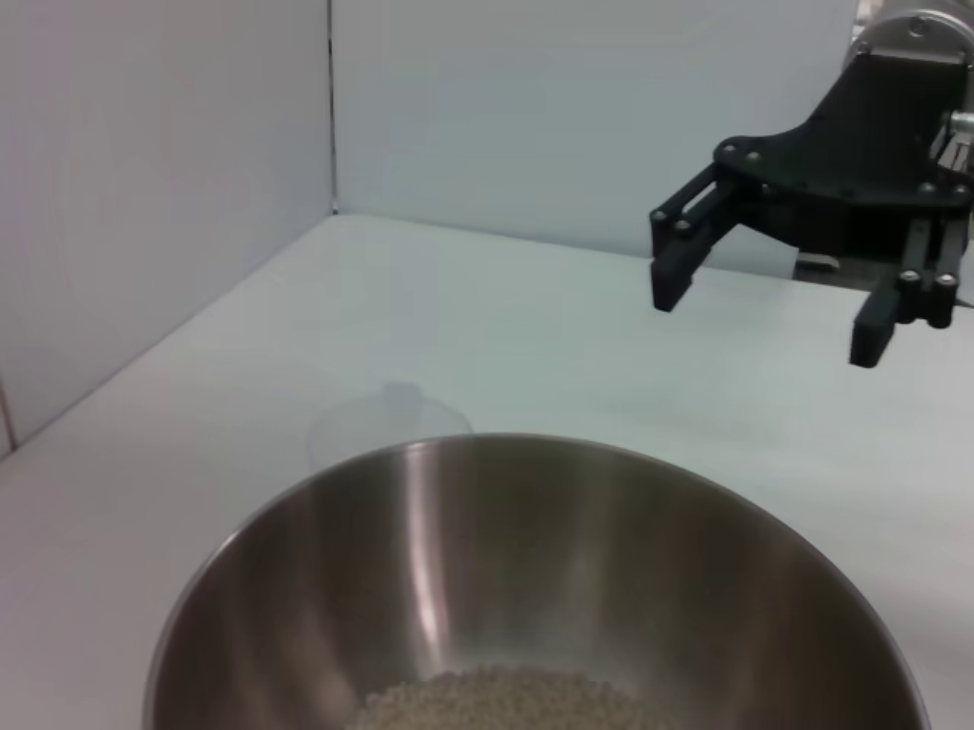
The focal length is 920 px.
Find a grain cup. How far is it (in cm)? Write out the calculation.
Pixel: (388, 423)
Endpoints: (305, 439), (442, 404)
Span in the image = √((442 - 305)² + (439 - 404)²) = 141 px
Actual span ≈ 8.4 cm
Distance = focal length · actual span / span in the image = 920 · 8.4 / 141 = 54.8 cm
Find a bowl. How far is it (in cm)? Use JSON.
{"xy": [534, 563], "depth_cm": 37.3}
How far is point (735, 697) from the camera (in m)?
0.334
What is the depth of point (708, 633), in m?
0.345
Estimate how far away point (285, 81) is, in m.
0.689
